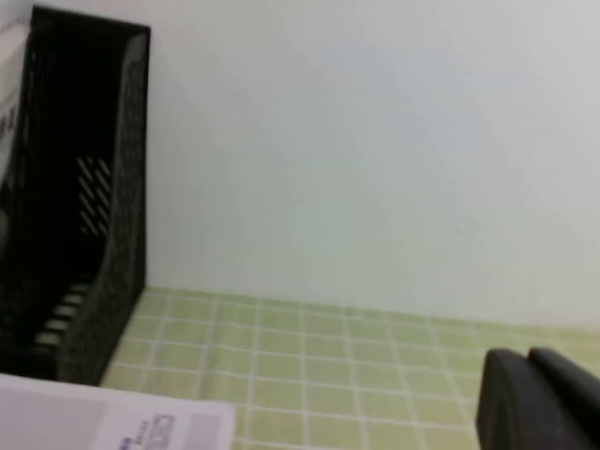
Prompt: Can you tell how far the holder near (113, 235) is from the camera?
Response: 48.4 cm

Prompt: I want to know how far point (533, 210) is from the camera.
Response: 60.5 cm

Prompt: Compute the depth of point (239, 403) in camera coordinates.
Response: 48.6 cm

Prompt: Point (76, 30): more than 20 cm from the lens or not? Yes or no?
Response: yes

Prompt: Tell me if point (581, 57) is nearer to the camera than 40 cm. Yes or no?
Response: no

